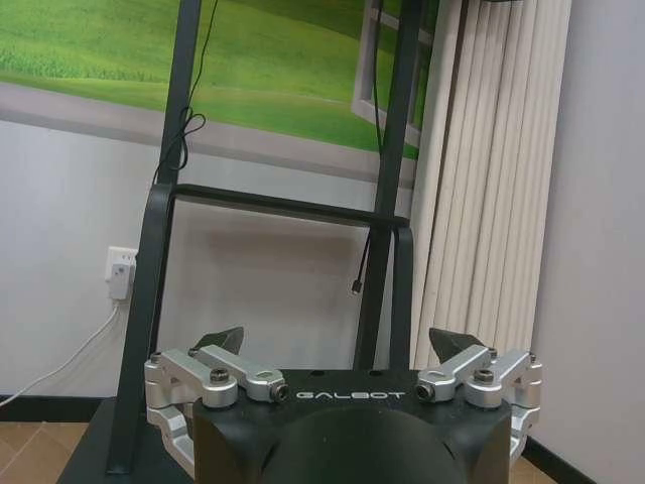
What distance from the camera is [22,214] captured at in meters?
0.916

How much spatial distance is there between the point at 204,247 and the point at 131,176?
0.802 feet

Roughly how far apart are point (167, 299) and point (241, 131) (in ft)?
1.548

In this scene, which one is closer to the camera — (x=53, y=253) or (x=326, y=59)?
(x=53, y=253)

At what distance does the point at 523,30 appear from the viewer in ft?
3.386

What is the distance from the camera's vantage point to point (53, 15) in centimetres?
90.7

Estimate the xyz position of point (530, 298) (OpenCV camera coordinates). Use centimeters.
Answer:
(58.8, 15.2, 108.0)

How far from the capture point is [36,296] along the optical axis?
0.932m

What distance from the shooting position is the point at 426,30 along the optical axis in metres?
1.122

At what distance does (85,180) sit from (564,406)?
1.325 m

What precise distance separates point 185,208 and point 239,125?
0.254m

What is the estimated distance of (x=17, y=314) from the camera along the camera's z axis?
92.5cm

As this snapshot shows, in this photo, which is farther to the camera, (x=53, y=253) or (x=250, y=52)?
(x=250, y=52)

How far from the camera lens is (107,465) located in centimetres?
66.6

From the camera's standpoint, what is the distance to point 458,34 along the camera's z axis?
102.4 cm

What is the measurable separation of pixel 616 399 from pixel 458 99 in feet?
2.628

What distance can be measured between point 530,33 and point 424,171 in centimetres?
46.8

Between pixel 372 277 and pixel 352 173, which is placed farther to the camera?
pixel 352 173

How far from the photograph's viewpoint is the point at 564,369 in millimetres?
1017

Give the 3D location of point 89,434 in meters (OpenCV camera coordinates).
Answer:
(-0.448, 0.374, 0.770)

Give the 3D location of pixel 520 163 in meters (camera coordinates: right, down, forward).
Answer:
(0.545, -0.215, 1.051)
